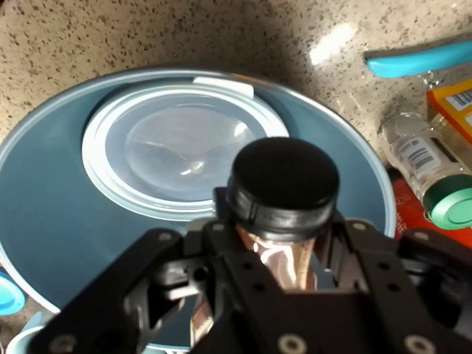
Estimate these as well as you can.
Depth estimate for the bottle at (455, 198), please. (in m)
I'd say 0.250 m.

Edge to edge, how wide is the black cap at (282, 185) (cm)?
Maybe 4.0 cm.

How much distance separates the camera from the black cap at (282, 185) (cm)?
Around 13.6 cm.

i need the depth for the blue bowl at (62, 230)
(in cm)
The camera is 30.1 cm from the blue bowl at (62, 230).

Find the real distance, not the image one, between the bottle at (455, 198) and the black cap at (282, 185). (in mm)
Somewhere around 184 mm.

